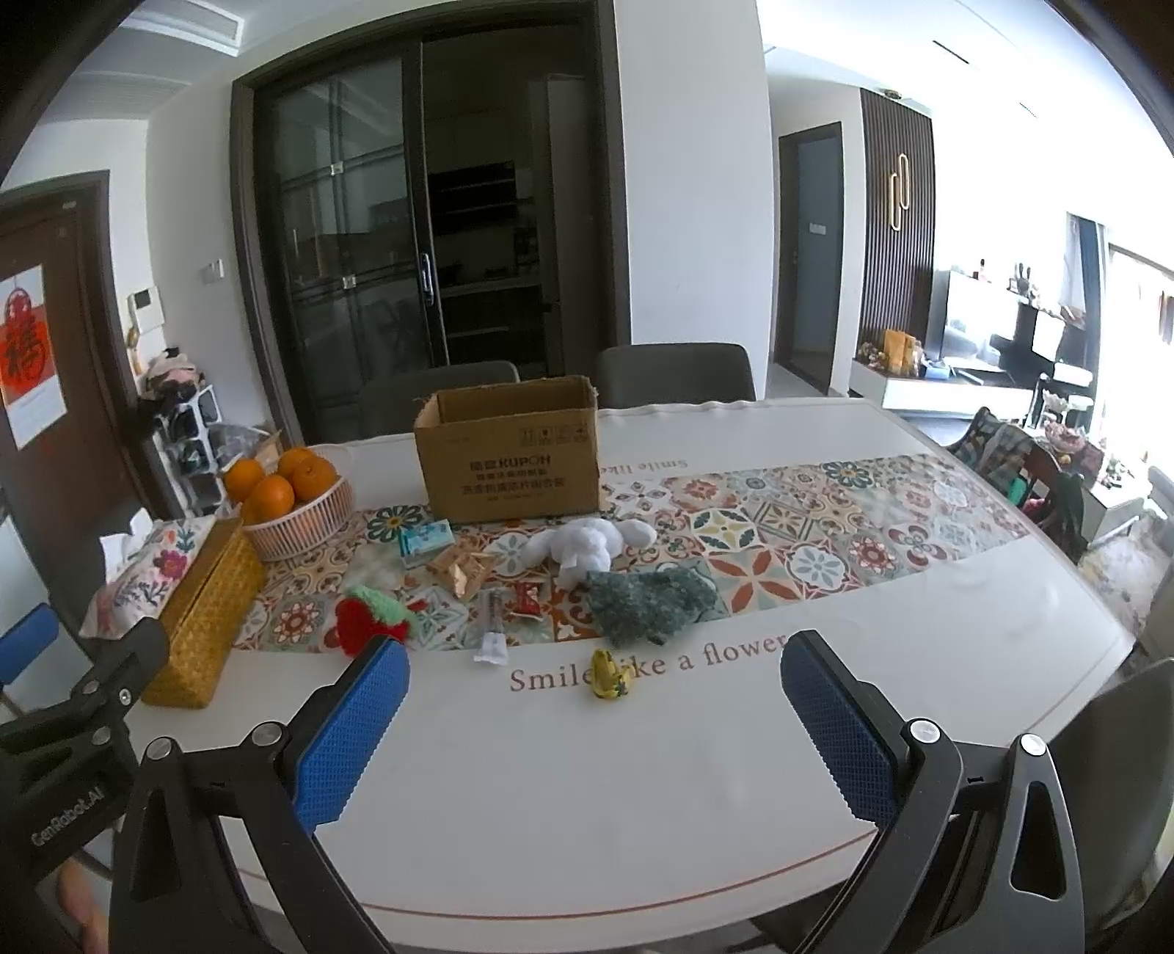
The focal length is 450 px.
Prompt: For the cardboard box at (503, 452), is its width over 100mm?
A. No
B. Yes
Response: B

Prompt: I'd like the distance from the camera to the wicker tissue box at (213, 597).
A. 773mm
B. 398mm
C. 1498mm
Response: B

